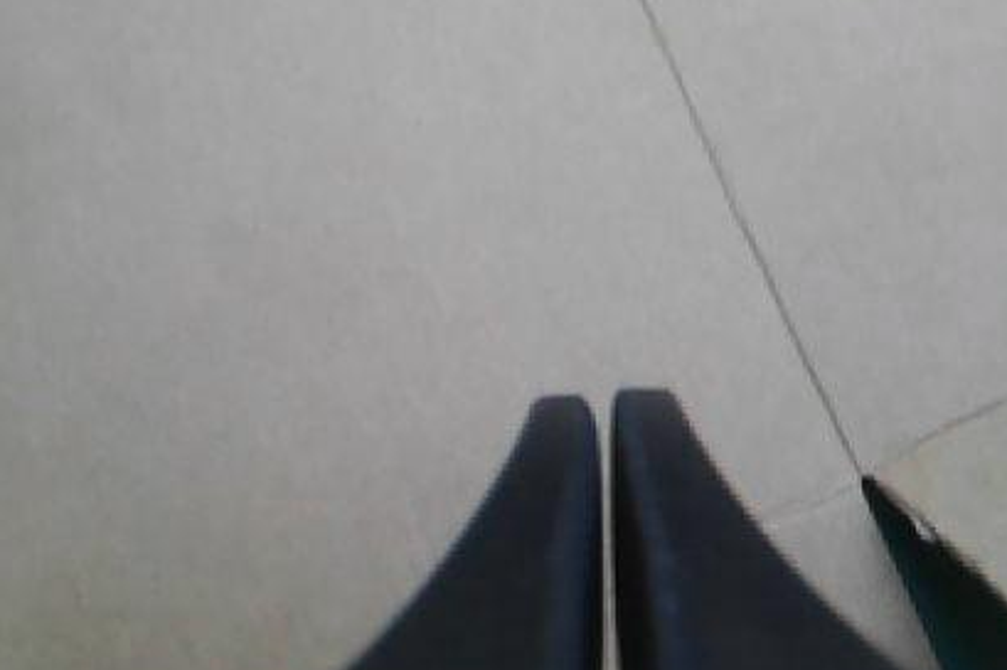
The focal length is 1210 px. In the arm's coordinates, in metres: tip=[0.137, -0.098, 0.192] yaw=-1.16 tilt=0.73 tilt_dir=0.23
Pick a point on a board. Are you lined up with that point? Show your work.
Board: at (306, 1)
Spot straight below the gripper: (519, 542)
Gap right in the picture ≈ -0.042 m
Gap up in the picture ≈ 0.102 m
Picture right, in the arm's axes = (cos(yaw), sin(yaw)) = (cos(-1.16), sin(-1.16)) = (0.399, -0.917)
Picture up, in the arm's axes = (-sin(yaw), cos(yaw)) = (0.917, 0.399)
Move = gap right · picture right + gap up · picture up = -0.042 · (0.399, -0.917) + 0.102 · (0.917, 0.399) = (0.077, 0.079) m
Target = tip + move = (0.137, -0.098) + (0.077, 0.079) = (0.214, -0.019) m
Length of the move = √(0.077² + 0.079²) = 0.110 m
Lined up (within 0.02 m)? 0.110 ≥ 0.02, so no
